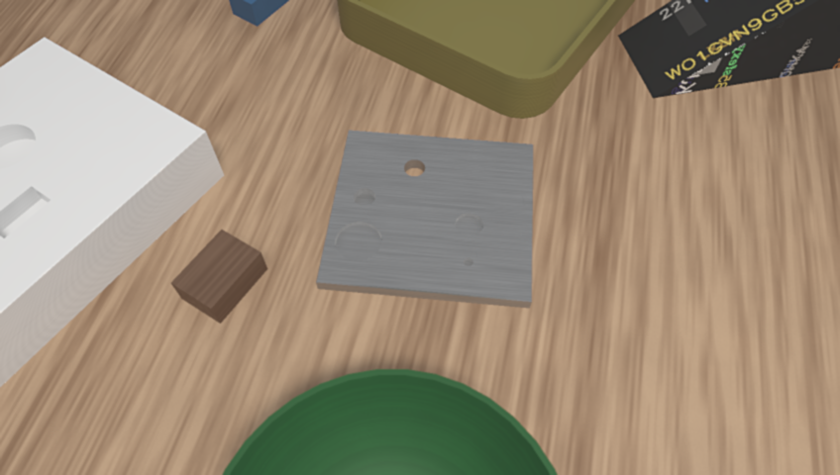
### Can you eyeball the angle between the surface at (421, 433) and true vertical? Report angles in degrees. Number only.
44

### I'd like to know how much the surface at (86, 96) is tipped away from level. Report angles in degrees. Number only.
0

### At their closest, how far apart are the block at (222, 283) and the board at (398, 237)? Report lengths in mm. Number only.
31

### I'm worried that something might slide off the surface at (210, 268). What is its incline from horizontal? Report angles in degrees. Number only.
0

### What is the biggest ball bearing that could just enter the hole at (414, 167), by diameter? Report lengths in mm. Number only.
13

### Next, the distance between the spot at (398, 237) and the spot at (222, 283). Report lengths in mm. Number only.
102

